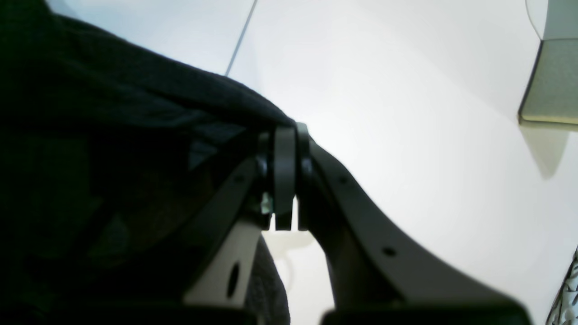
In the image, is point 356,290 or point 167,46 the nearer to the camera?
point 356,290

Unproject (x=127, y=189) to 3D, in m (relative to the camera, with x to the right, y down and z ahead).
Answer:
(-0.078, 0.013, 0.118)

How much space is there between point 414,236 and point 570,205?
383 mm

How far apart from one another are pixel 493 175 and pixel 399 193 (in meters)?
0.149

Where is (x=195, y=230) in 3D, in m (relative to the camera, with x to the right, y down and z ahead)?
(-0.024, 0.017, 0.064)

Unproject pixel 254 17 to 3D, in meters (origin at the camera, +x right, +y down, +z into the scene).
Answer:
(-0.020, -0.082, 0.138)

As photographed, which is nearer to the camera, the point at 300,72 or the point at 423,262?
the point at 423,262

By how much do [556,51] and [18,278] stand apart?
0.472 metres

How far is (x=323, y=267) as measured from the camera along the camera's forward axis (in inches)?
7.47

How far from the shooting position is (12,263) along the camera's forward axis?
10.4 centimetres

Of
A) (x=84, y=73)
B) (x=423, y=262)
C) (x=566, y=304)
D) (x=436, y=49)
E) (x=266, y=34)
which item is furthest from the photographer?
(x=566, y=304)

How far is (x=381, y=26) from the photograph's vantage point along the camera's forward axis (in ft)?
0.580

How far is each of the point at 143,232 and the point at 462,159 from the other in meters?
0.275

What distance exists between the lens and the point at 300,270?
18.1 cm

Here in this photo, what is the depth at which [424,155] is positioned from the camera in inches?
8.63

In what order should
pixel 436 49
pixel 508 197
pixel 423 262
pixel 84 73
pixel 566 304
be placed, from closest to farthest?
pixel 423 262 < pixel 84 73 < pixel 436 49 < pixel 508 197 < pixel 566 304

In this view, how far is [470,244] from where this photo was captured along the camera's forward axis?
279 mm

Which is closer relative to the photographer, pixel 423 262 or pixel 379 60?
pixel 423 262

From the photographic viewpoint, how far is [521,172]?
0.303 m

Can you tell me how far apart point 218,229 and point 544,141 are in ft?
1.424

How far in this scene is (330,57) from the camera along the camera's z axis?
16.3cm

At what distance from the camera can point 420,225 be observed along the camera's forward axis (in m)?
0.233

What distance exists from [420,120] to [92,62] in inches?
8.71
